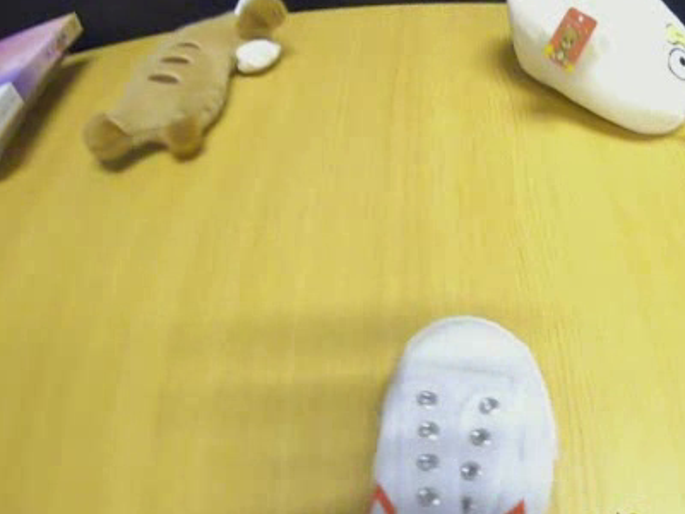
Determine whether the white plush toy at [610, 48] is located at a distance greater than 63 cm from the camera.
No.
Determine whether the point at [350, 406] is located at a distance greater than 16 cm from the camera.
Yes.
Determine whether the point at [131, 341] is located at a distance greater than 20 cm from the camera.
Yes.
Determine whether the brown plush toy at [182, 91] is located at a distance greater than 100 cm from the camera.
No.
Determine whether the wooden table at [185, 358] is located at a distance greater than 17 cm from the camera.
Yes.
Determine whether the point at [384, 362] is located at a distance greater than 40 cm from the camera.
No.
